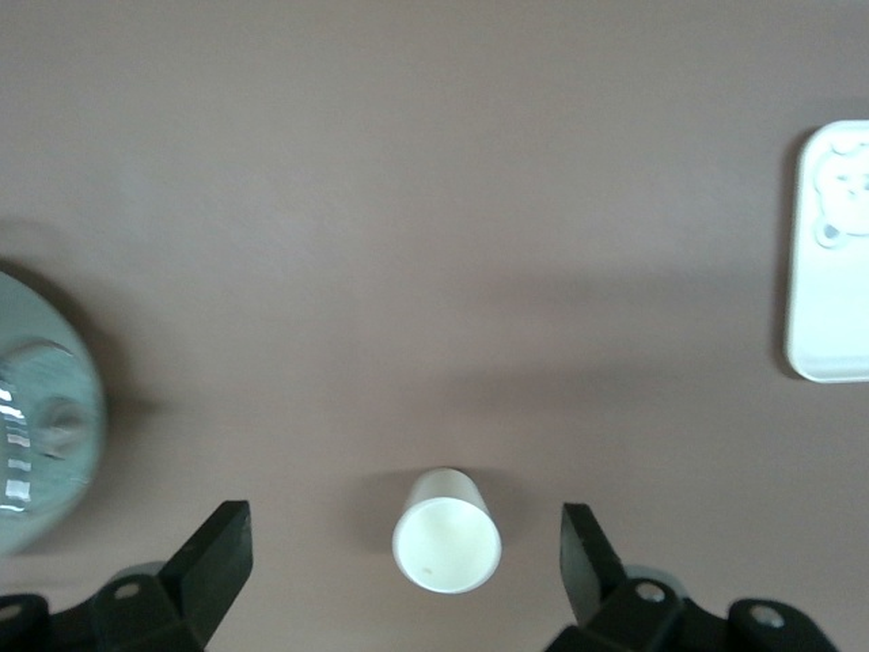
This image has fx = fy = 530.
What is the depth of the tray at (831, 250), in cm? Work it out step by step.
True size ≈ 22.1 cm
Edge pixels: (826, 125), (826, 382)
Size in the image = 382 − 125 = 257 px
Distance = focal length × true size / size in the image = 530 × 22.1 / 257 = 45.6 cm
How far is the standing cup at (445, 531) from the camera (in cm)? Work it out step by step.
True size ≈ 8.0 cm
Edge pixels: (394, 558), (487, 511)
Size in the image = √((487 − 394)² + (558 − 511)²) = 104 px
Distance = focal length × true size / size in the image = 530 × 8.0 / 104 = 40.8 cm
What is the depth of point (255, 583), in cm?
48.1
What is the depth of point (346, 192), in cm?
43.5
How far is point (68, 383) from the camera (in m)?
0.385
